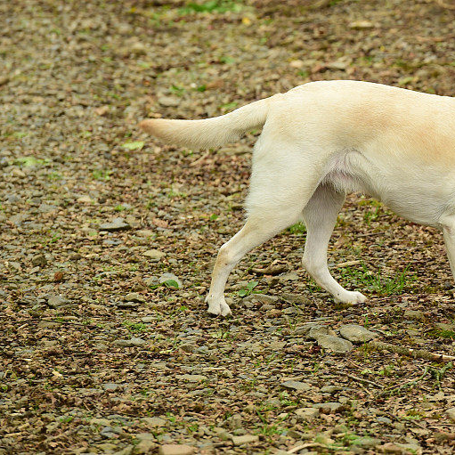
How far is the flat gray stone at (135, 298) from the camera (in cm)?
1098.0
